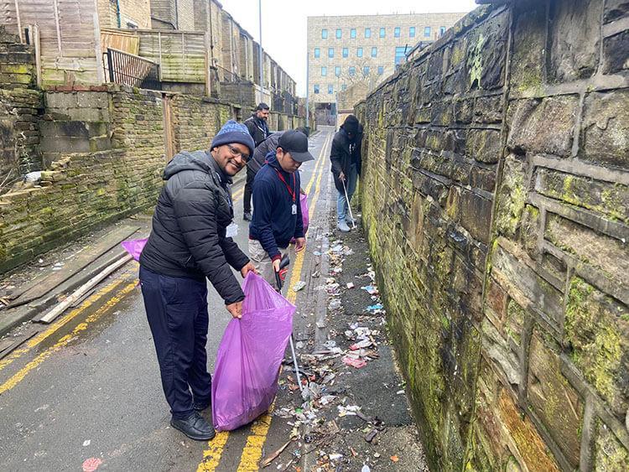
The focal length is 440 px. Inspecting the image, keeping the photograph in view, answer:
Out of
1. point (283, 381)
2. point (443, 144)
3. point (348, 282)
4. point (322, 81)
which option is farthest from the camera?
point (322, 81)

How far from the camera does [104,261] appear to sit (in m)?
7.00

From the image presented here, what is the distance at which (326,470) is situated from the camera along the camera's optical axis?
9.61 ft

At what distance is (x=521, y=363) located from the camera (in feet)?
5.32

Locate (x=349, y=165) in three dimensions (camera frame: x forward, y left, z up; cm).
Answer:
(930, -74, 149)

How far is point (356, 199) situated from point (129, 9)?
15.7 metres

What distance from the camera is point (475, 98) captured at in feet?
7.32

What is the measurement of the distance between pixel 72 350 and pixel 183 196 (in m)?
2.79

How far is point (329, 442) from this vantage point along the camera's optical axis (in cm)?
319

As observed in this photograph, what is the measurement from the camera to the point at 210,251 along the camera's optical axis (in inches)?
114

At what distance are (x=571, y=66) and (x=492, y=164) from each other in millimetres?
629

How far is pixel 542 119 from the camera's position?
1.53m

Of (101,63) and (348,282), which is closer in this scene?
(348,282)

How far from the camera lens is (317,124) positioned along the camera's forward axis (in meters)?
67.1

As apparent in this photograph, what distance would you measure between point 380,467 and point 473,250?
1656 millimetres

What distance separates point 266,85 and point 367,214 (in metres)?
38.4

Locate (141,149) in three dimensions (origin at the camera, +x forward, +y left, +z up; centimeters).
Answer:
(1057, 416, 208)

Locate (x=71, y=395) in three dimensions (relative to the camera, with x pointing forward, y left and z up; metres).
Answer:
(3.80, 2.10, -1.38)

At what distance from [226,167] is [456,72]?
1.66 metres

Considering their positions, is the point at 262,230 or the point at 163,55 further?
the point at 163,55

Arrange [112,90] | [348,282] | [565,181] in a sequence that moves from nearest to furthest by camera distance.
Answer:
[565,181]
[348,282]
[112,90]

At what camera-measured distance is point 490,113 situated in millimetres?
2012

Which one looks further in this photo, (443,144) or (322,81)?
(322,81)
